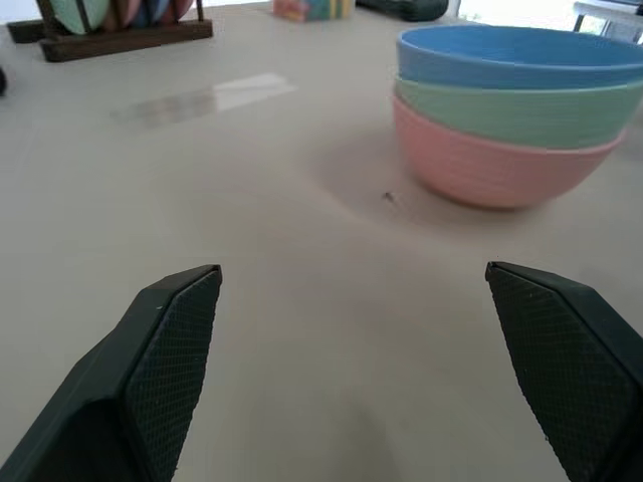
**Can you tell how far the point at (x=173, y=295) is from the camera?
A. 7.6cm
B. 15.7cm**
A

**For this image, determine the depth of the point at (x=488, y=49).
A. 27.0cm
B. 6.6cm
C. 13.3cm
D. 3.3cm**
A

**What's the distance from my viewpoint to the point at (x=474, y=142)?
A. 13.7cm
B. 44.2cm
C. 29.9cm
D. 20.3cm**
D

**For the point at (x=305, y=188) and the point at (x=538, y=336), which is farther from the camera?
A. the point at (x=538, y=336)
B. the point at (x=305, y=188)**
B

**From this vantage point, how far off is the point at (x=402, y=418)?
A. 13.9cm
B. 4.4cm
C. 7.9cm**
A

